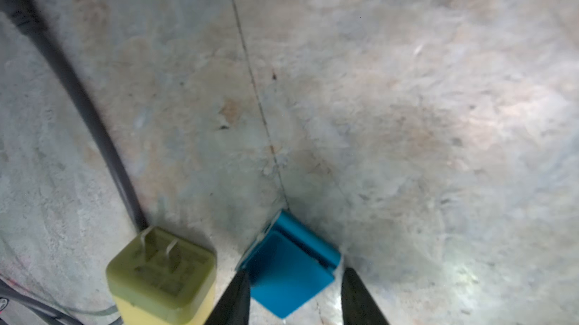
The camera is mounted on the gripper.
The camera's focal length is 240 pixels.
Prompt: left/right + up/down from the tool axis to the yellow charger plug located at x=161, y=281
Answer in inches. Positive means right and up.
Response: -2.2, -0.3

